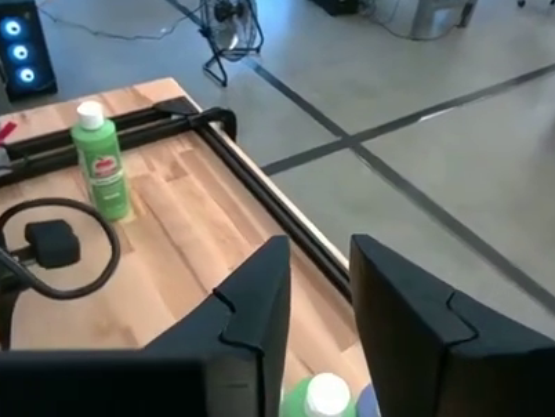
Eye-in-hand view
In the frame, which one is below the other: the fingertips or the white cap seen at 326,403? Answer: the white cap seen at 326,403
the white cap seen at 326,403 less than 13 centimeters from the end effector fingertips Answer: no
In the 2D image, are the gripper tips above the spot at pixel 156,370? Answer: yes
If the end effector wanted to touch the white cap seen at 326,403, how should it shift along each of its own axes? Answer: 1.5 centimeters to the right / 17.8 centimeters down / 12.4 centimeters forward
